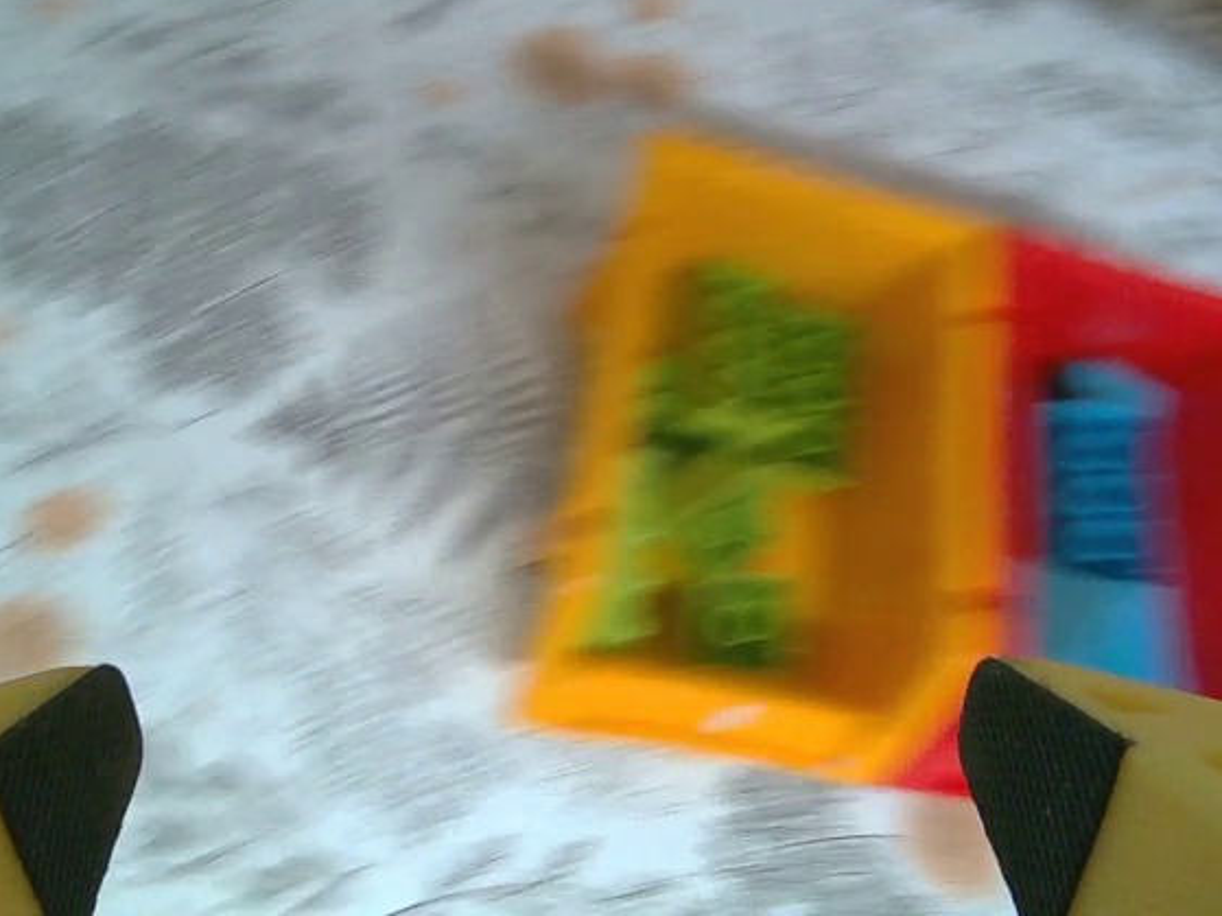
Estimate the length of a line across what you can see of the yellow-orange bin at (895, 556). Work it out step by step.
Actual size ≈ 18.2 cm
Opposite edges: (747, 757), (831, 177)
Size in pixels = √((831 - 747)² + (757 - 177)²) = 586 px
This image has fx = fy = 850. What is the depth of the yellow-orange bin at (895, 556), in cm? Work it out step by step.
Depth = focal length × actual size / size in pixels = 850 × 18.2 / 586 = 26.4 cm
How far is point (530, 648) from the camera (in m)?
0.286
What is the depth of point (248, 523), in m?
0.279
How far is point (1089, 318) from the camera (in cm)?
30.3
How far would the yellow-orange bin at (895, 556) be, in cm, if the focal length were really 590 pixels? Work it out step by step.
Depth = focal length × actual size / size in pixels = 590 × 18.2 / 586 = 18.3 cm
